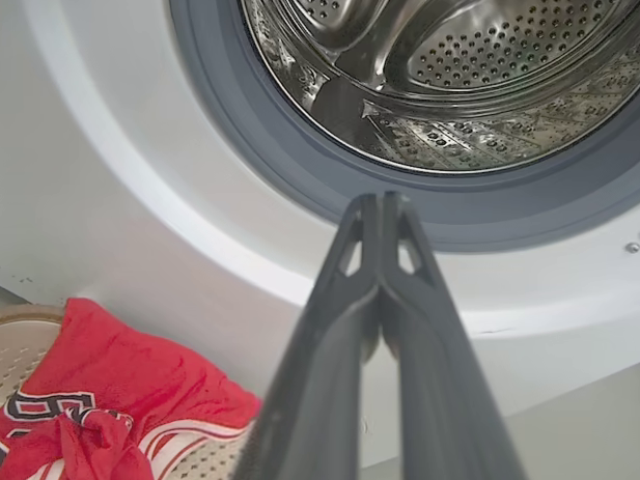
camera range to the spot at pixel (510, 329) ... 41.1 centimeters
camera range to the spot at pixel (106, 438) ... 39.6 centimeters
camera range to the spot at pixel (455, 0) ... 61.4 centimeters
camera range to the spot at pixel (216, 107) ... 34.5 centimeters
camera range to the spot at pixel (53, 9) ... 31.9 centimeters
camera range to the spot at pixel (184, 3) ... 29.9 centimeters
